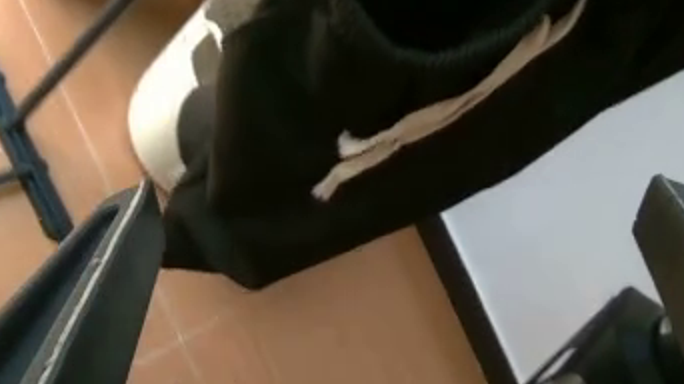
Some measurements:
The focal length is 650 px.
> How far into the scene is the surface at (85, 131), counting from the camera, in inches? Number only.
47.0
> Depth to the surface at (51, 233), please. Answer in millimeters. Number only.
1070
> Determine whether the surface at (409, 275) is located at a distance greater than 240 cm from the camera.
Nope
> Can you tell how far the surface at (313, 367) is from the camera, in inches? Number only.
55.4
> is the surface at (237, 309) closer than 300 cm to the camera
Yep
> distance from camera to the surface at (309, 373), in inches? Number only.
55.0
